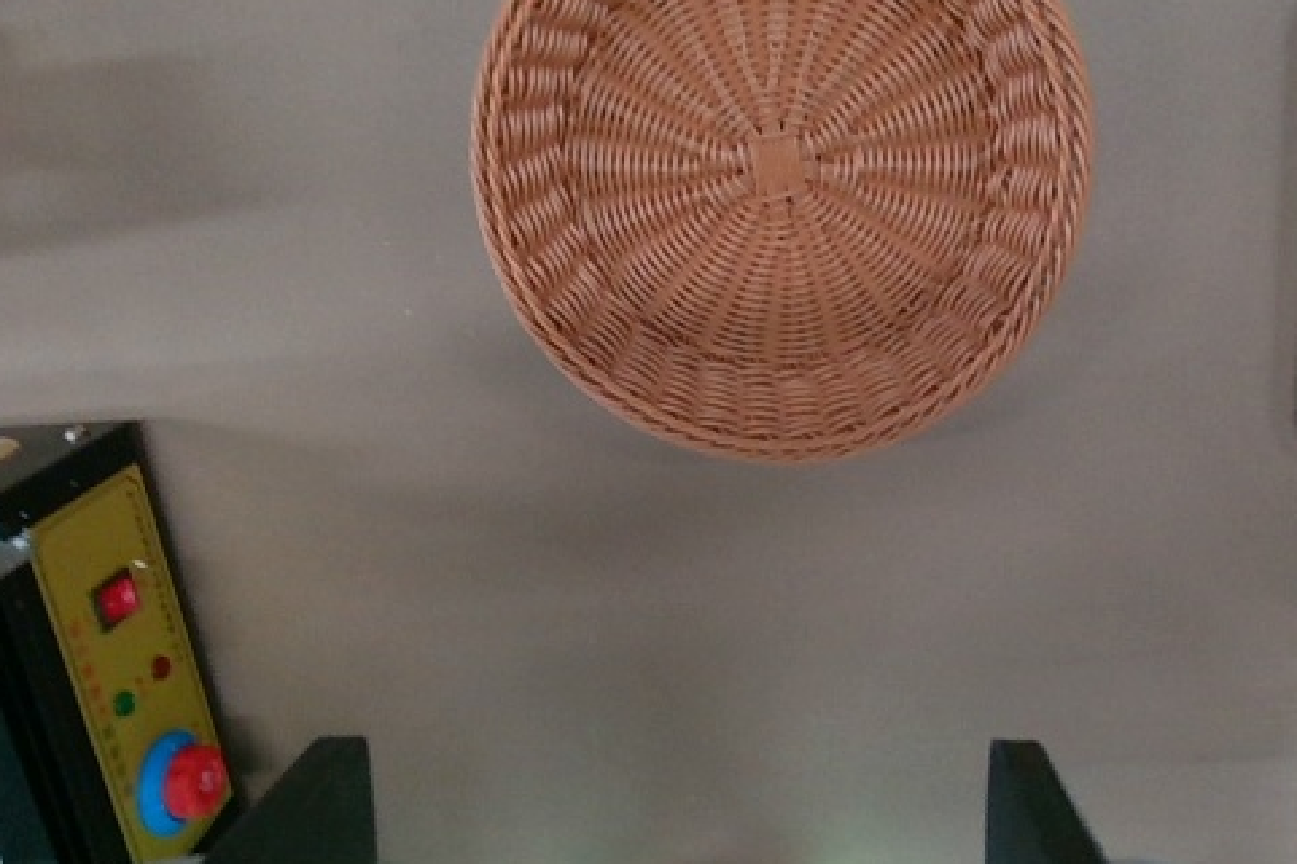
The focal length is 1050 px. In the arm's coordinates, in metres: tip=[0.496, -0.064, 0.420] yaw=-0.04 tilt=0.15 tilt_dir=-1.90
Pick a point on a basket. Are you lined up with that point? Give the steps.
Basket: pixel (781, 138)
Where the gripper would land: (770, 285)
Error right in the picture ~ 0.007 m
Error up in the picture ~ 0.075 m
Picture right, in the arm's axes = (cos(yaw), sin(yaw)) = (cos(-0.04), sin(-0.04)) = (0.999, -0.040)
Picture up, in the arm's axes = (-sin(yaw), cos(yaw)) = (0.040, 0.999)
Move = error right * picture right + error up * picture up = 0.007 * (0.999, -0.040) + 0.075 * (0.040, 0.999) = (0.010, 0.075) m
New position = tip + move = (0.496, -0.064) + (0.010, 0.075) = (0.506, 0.011) m
Length of the move = sqrt(0.010**2 + 0.075**2) = 0.076 m
Lined up (within 0.02 m)? 0.076 >= 0.02, so no
